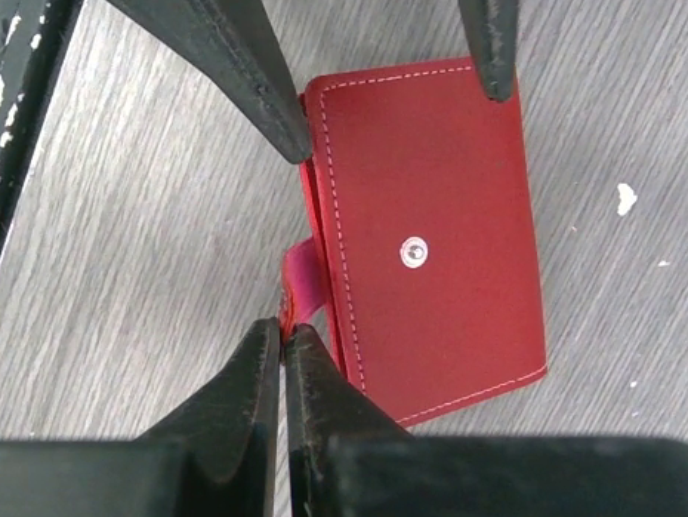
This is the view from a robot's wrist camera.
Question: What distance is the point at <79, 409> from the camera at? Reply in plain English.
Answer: Roughly 227 mm.

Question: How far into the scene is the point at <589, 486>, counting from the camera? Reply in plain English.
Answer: Roughly 33 mm from the viewpoint.

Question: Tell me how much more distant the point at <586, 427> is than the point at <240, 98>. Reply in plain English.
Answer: Around 107 mm deeper.

